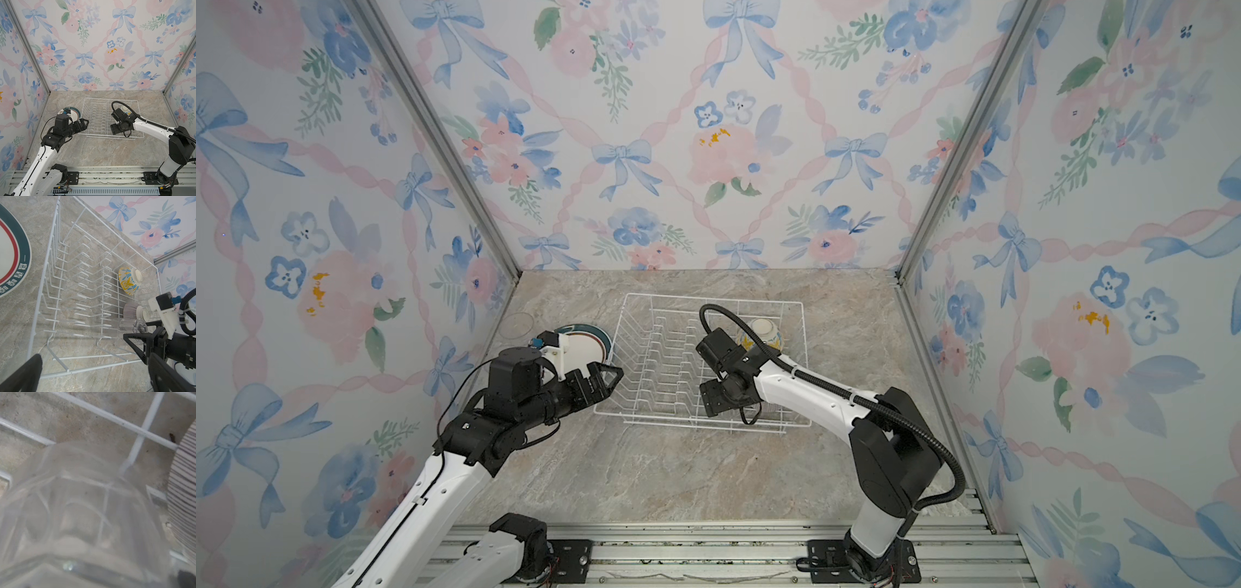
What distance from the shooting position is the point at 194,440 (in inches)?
5.18

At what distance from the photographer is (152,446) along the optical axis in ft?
0.551

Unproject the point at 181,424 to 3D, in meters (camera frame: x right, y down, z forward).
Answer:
(0.051, -0.038, 0.166)

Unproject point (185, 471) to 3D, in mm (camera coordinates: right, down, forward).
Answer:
(41, -9, 132)

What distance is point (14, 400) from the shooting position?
0.155 meters

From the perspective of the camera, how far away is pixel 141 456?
17.0 centimetres

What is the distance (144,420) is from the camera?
0.164 m

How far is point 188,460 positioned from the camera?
132 millimetres

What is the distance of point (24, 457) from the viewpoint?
0.166 metres

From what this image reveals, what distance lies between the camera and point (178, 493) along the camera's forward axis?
138 millimetres

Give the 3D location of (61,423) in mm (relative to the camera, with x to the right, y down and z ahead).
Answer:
(-23, -39, 161)

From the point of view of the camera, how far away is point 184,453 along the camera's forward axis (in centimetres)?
13.5
